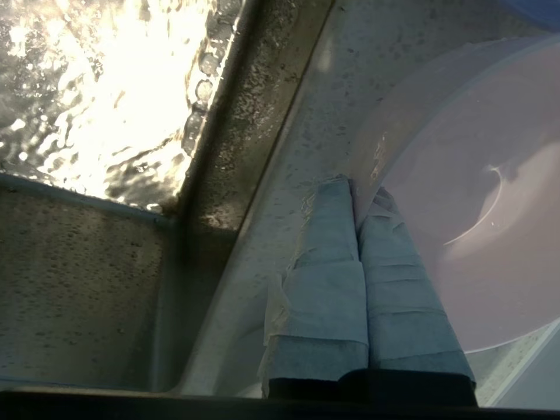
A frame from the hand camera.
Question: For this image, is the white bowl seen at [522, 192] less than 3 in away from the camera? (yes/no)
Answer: no

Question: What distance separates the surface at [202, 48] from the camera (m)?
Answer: I'd estimate 0.356 m.

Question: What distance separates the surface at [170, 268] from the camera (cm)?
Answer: The camera is 36.1 cm from the surface at [170, 268].

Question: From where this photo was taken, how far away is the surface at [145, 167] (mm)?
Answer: The surface at [145, 167] sits about 392 mm away.

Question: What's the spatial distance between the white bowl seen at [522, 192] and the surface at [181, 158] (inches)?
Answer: ~12.3 in

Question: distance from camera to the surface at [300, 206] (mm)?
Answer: It's roughly 187 mm from the lens.

